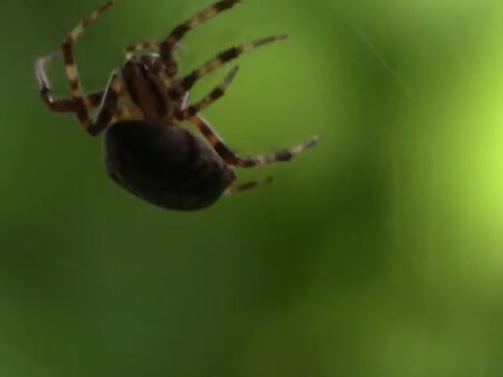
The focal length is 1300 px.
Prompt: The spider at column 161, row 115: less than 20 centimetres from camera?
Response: Yes

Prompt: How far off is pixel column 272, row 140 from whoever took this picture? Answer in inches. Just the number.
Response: 4.3

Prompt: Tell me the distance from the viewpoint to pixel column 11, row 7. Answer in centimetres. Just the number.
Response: 11.5

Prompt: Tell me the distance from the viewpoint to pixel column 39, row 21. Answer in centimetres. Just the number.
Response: 11.4

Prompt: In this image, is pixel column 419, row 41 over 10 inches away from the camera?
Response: No

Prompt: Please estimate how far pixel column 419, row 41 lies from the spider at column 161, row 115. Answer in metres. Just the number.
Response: 0.028

